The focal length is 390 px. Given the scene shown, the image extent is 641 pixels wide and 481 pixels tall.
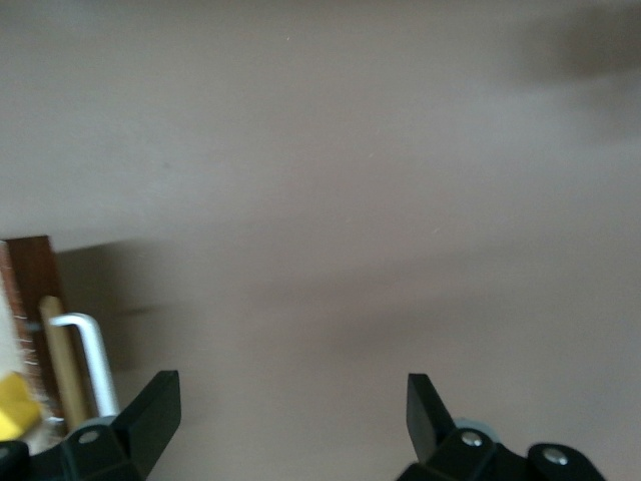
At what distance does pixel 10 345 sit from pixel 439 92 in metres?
0.60

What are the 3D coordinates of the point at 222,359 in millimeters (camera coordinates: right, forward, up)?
(-139, 536, -162)

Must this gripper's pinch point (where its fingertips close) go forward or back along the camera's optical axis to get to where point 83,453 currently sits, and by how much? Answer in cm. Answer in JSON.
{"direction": "back", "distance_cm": 6.1}

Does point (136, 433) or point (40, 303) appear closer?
point (136, 433)

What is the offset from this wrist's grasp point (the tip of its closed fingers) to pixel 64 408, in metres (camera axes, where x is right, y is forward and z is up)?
(-0.229, 0.193, -0.095)

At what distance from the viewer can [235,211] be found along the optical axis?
20.59 inches

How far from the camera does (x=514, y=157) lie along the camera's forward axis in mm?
572

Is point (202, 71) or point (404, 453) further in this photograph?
point (404, 453)

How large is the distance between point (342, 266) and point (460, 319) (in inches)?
7.85

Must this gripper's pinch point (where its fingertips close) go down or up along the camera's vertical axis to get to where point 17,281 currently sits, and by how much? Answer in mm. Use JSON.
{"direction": "up", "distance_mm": 27}

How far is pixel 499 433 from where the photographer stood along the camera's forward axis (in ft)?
1.99

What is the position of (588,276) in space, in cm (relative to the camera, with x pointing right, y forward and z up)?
(41.8, 60.5, -5.4)

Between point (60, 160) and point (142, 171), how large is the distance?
100 millimetres

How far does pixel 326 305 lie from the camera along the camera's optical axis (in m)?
0.55

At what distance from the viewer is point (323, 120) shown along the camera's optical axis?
0.53 m

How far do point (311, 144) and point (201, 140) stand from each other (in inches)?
5.75

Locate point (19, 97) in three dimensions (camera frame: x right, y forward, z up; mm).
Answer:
(-375, 475, 179)

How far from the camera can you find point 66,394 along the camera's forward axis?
0.36 m

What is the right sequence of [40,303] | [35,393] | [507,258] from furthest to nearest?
[507,258] > [40,303] > [35,393]

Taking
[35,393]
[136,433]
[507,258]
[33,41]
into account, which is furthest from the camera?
[507,258]

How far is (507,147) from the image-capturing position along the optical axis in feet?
1.87

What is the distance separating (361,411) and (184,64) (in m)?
0.54

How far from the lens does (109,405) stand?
37.6cm

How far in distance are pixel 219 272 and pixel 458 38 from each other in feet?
1.54

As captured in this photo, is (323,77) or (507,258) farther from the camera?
(507,258)

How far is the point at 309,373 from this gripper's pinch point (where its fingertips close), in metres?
0.41

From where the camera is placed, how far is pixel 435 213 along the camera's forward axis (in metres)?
0.56
